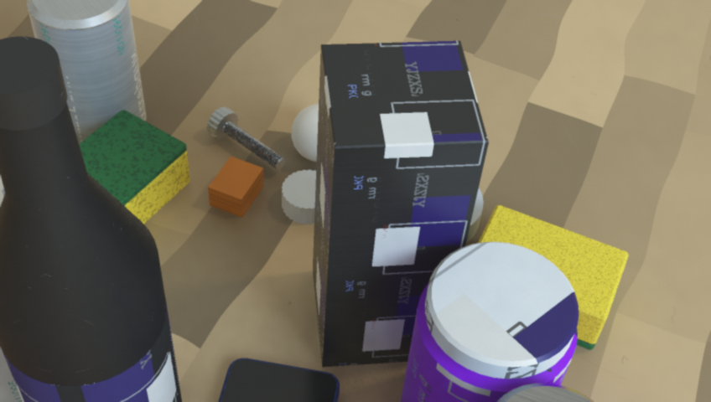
Prompt: From where this photo was taken, how far away is the cap near (299, 196)? No need to be exact. Spell it out.
Response: Six hundred seventy-nine millimetres

Prompt: From where this photo was taken, how far away is pixel (526, 177)? No need to be exact. Spell it out.
Response: Seven hundred twenty-six millimetres

Prompt: From where this photo was taken, how far away is the jar near (490, 326)? No need to be exact. Spell it out.
Response: Four hundred eighty-one millimetres

Prompt: From where this photo was taken, how far away is the box near (389, 188)? No need to be exact. Spell it out.
Response: Four hundred eighty-six millimetres

